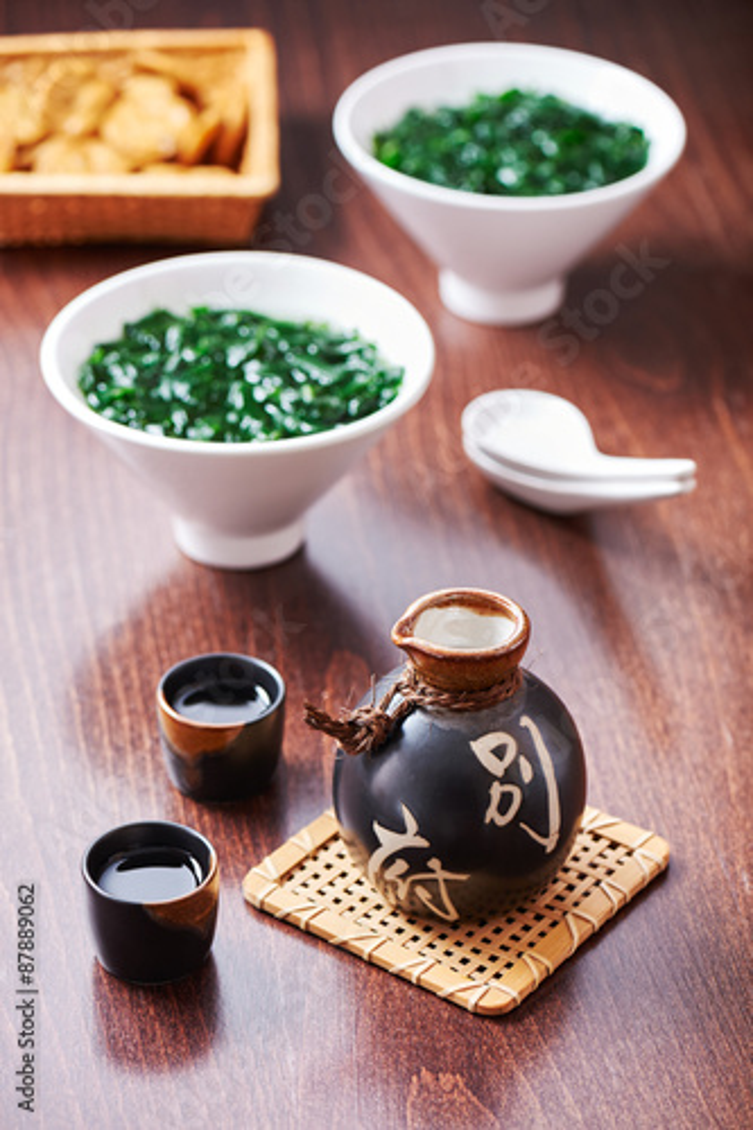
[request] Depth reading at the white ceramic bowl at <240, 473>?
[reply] 103.0cm.
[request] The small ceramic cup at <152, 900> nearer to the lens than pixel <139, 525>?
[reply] Yes.
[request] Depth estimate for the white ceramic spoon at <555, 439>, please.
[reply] 117.5cm.
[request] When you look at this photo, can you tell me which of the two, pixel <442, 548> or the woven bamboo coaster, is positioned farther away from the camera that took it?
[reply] Pixel <442, 548>.
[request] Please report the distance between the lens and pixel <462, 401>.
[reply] 123.1cm.
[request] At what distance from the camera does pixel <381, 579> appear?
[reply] 110.5cm.
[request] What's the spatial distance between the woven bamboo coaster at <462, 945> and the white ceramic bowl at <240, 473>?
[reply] 23.8cm.
